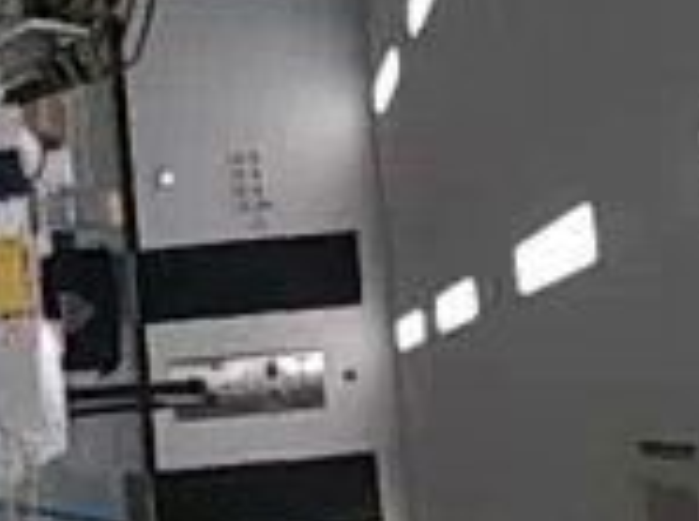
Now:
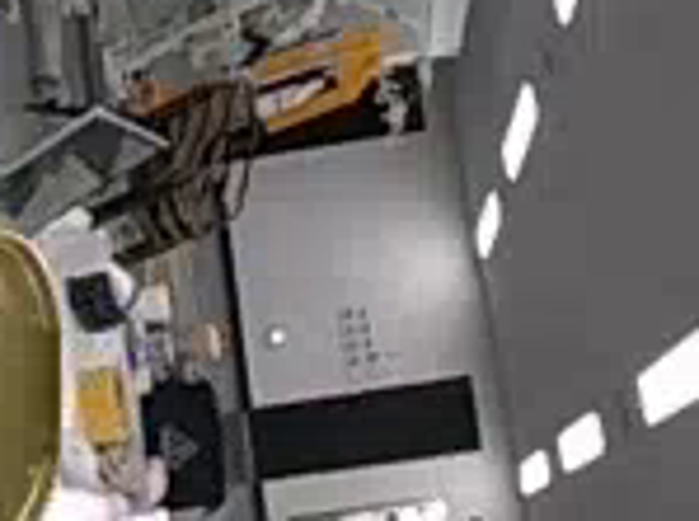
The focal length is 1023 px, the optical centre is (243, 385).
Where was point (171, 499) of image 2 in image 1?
[68, 362]
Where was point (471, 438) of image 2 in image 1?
[353, 292]
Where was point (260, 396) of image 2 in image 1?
[148, 238]
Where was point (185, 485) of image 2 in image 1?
[82, 349]
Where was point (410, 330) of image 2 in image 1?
[301, 180]
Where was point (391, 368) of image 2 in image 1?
[280, 217]
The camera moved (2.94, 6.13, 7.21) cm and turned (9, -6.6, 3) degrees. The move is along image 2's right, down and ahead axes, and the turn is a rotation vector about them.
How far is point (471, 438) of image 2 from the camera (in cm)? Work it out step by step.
In image 1: (353, 292)
Lens distortion: small
Without the rotation = (353, 292) rotated by (-9, 6.6, -3) degrees = (473, 444)
Disparity in y = 444 − 438 = 6 px, too small to triangulate
Depth ≈ 841.6 cm
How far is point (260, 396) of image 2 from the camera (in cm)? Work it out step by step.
In image 1: (148, 238)
Lens distortion: small
Without the rotation = (148, 238) rotated by (-9, 6.6, -3) degrees = (263, 402)
Disparity in y = 402 − 396 = 6 px, too small to triangulate
Depth ≈ 841.1 cm
